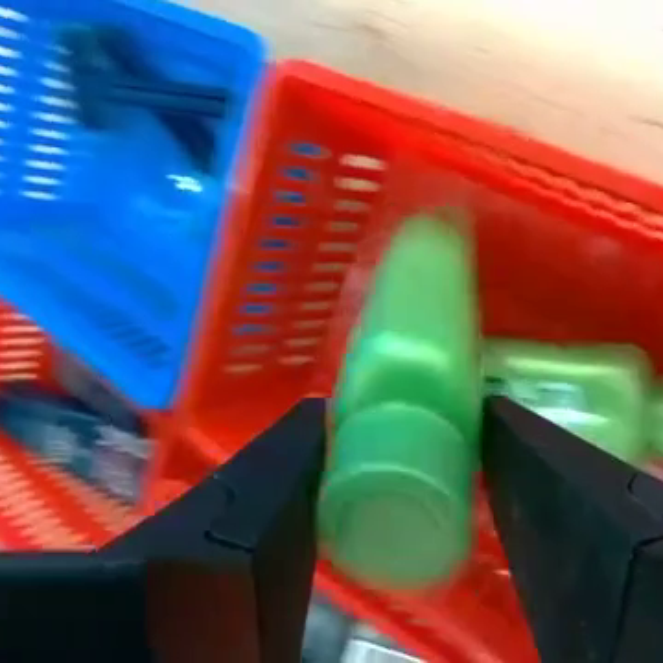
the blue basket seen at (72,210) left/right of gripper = left
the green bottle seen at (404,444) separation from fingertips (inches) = 1.1
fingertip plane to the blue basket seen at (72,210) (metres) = 0.174
